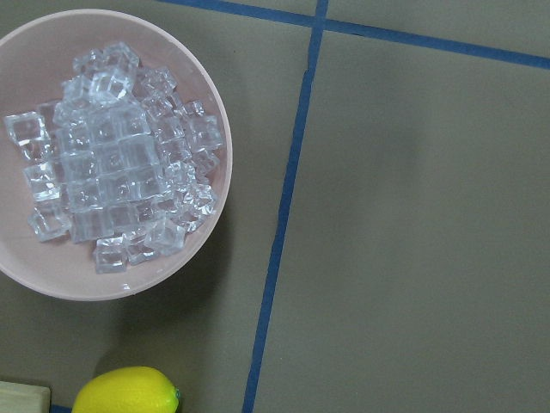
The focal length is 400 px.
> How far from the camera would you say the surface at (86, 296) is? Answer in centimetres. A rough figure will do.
28 centimetres
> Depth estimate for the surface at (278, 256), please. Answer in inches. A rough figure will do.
15 inches
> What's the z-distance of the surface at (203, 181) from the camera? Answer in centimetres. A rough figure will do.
32 centimetres
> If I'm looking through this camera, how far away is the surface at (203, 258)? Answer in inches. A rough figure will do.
15 inches
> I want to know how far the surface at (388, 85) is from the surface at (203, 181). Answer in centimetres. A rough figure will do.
19 centimetres
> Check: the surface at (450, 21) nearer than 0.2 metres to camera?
no
